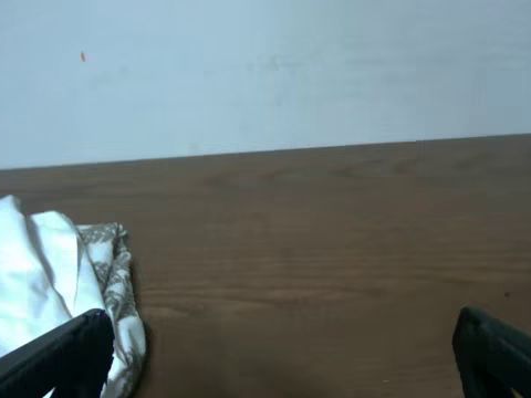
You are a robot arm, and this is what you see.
**Question:** How far laterally do the gripper fingers have to travel to be aligned with the cloth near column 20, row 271, in inches?
**Answer:** 7 left

**Question:** remaining TCP advance to the cloth, in inches? Just the number.
**Answer:** 5

